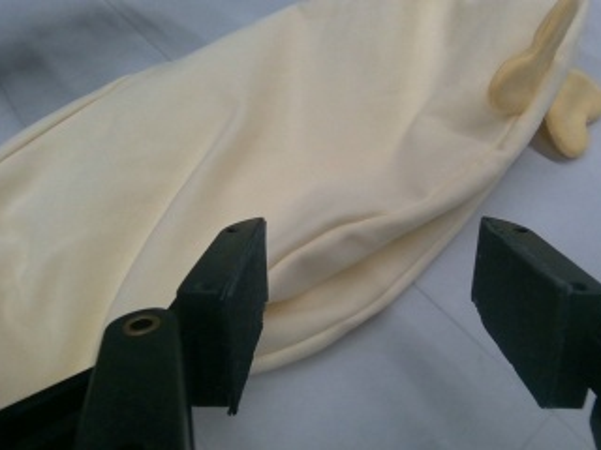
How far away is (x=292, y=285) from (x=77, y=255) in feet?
0.284

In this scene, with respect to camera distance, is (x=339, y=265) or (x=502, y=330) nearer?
(x=502, y=330)

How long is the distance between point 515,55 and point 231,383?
0.164 m

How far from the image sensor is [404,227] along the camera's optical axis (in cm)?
14.2

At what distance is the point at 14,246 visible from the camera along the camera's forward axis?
6.91 inches

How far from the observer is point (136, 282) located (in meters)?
0.146

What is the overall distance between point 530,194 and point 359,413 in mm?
117

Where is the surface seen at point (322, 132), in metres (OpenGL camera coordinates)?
(0.010, 0.043, -0.187)

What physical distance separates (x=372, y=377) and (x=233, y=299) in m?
0.088

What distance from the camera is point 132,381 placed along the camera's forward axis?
5.5 centimetres

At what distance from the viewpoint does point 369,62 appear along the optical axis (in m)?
0.202

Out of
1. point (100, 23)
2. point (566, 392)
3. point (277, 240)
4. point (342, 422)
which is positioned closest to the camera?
point (566, 392)

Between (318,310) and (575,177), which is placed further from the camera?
(575,177)

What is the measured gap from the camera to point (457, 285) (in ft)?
0.501

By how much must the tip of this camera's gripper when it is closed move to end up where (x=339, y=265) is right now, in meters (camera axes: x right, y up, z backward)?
(-0.004, -0.008, -0.038)

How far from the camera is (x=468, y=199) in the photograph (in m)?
0.153

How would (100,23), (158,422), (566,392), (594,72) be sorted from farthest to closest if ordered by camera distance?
(100,23)
(594,72)
(566,392)
(158,422)

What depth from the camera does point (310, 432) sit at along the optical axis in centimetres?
13.4

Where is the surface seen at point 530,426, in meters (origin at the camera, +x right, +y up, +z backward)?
(0.073, -0.065, -0.124)

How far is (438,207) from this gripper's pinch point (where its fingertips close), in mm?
48

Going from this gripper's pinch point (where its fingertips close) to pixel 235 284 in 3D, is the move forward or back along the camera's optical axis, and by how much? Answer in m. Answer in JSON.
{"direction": "back", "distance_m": 0.040}

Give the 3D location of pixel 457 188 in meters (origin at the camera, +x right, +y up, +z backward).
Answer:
(0.059, 0.014, -0.148)

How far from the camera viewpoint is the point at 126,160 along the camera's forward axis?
186 millimetres

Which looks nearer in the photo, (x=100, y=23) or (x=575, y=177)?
(x=575, y=177)

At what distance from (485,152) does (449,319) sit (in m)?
0.067

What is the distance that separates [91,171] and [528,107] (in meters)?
0.188

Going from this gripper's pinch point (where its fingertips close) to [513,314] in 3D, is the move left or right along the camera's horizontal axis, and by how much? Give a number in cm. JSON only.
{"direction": "right", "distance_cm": 2.6}
